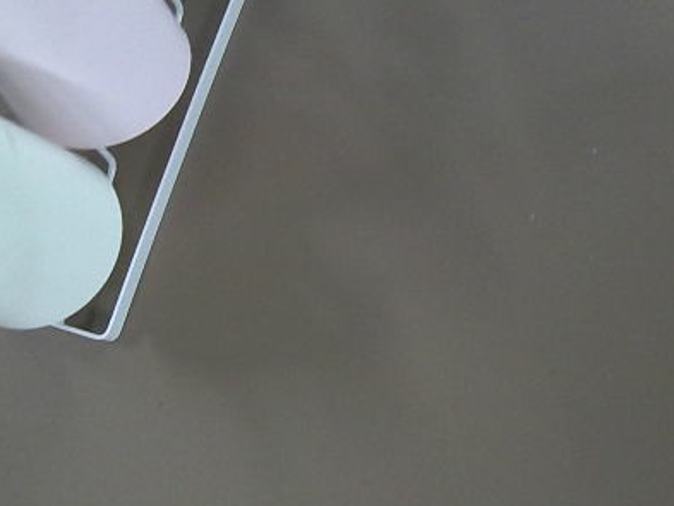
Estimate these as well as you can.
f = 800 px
Range to the spot at pixel <379, 407>, in centimeters? Answer: That's 37.9 centimeters.
Need the closer of the spot at pixel <59, 110> and the spot at pixel <19, 479> to the camera. Answer: The spot at pixel <59, 110> is nearer the lens.
Depth estimate for the spot at pixel <98, 487>, please. Give it in centimeters. Answer: I'd estimate 38.2 centimeters.
How far away from the viewer does the spot at pixel <397, 373> sit, in centimeters? Answer: It's about 38.1 centimeters away.
Camera distance of the spot at pixel <271, 361>, in centimeters? Answer: Approximately 38.7 centimeters.
Give me the depth of the spot at pixel <323, 93>. Give it in centimeters. Answer: The camera is 41.1 centimeters from the spot at pixel <323, 93>.
